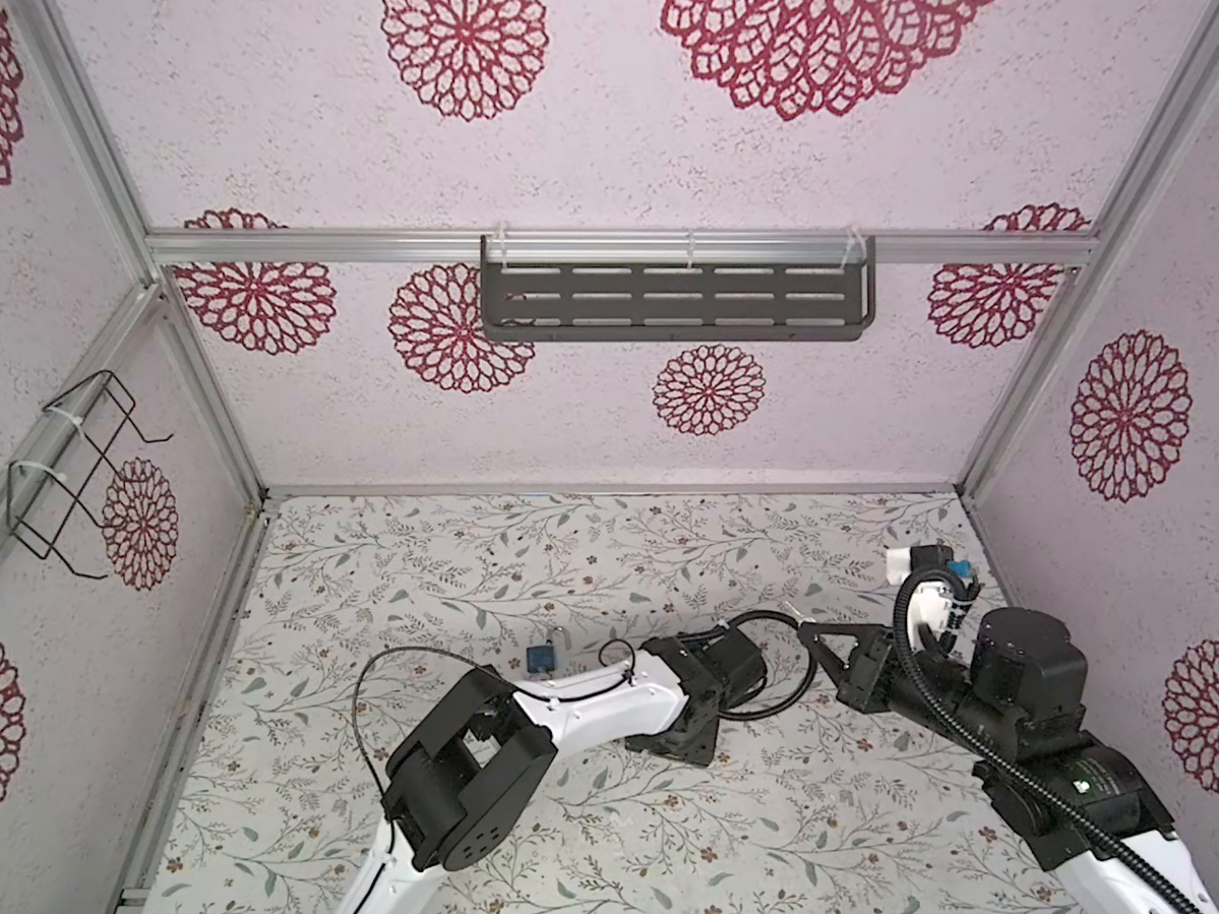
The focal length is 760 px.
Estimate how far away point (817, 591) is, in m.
1.113
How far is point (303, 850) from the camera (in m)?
0.871
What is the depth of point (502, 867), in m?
0.858
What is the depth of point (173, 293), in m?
0.986
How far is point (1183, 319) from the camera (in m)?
0.850
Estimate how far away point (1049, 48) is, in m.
0.802
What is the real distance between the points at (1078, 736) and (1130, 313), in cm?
66.4
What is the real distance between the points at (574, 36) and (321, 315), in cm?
47.6
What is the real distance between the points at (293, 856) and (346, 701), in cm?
20.3
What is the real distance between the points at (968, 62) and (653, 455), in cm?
63.6
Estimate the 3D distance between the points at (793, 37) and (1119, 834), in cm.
79.5
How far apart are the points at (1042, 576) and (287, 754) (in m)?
1.082
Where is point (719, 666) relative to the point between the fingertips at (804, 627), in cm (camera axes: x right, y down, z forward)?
-6.9, 4.4, 5.9
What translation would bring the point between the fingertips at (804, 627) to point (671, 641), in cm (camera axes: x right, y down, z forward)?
-12.2, 1.4, 2.1
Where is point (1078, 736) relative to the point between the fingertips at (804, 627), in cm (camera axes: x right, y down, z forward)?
14.7, 6.4, -16.5
